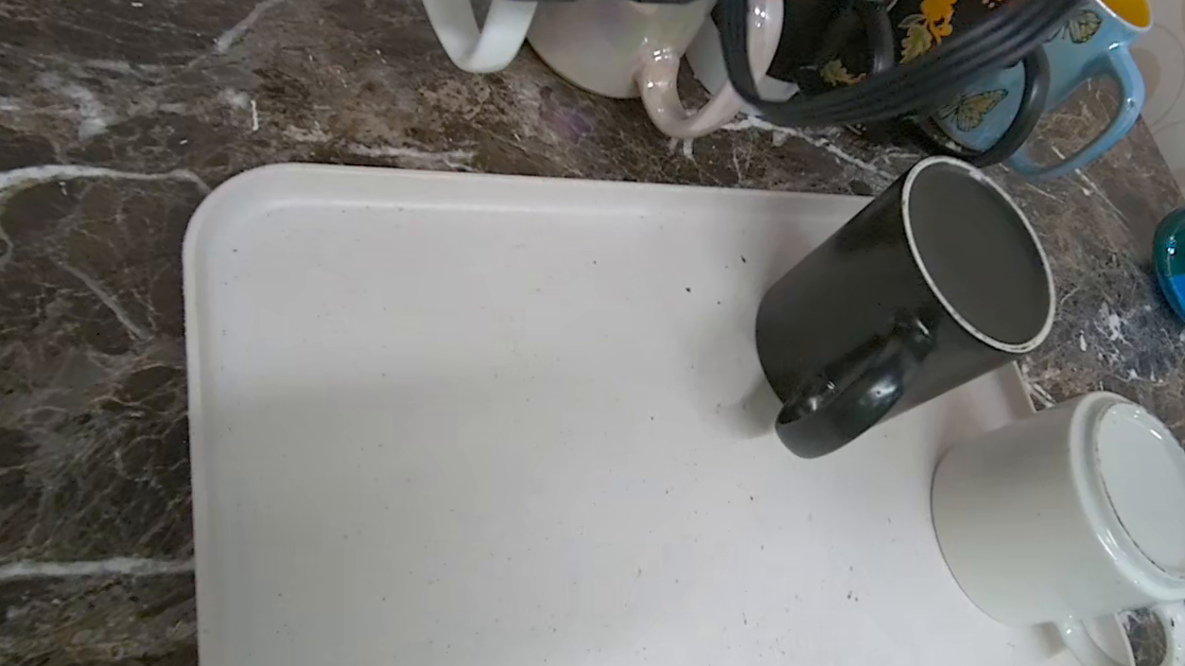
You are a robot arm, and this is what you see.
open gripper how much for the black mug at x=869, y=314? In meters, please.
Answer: About 0.073 m.
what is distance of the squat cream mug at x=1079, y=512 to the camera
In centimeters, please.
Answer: About 27.7 cm.
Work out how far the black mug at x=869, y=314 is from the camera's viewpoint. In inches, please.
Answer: About 10.8 in.
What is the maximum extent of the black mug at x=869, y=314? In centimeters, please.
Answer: About 12.4 cm.
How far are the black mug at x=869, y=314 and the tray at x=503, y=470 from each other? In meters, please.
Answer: About 0.146 m.
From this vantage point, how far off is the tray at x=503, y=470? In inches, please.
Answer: About 9.9 in.
